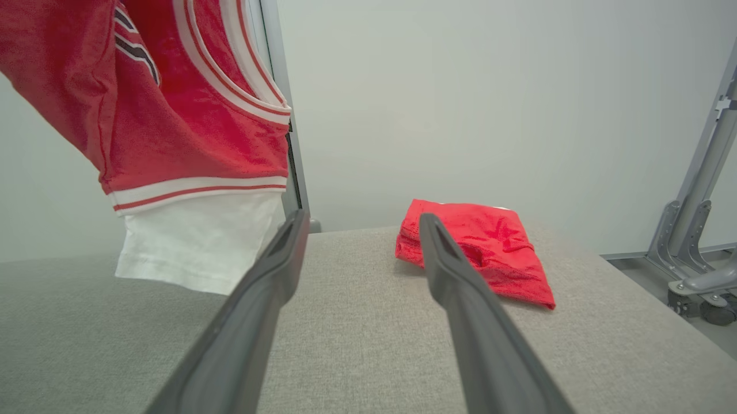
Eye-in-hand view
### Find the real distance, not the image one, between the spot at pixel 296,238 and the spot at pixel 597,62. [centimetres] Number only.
77.6

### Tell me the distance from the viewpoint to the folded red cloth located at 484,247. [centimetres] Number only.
28.1

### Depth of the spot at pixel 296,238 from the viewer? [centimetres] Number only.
9.1

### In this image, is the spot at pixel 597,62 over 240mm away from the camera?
Yep

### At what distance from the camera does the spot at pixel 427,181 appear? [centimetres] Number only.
69.2

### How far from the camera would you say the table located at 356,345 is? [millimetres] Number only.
235

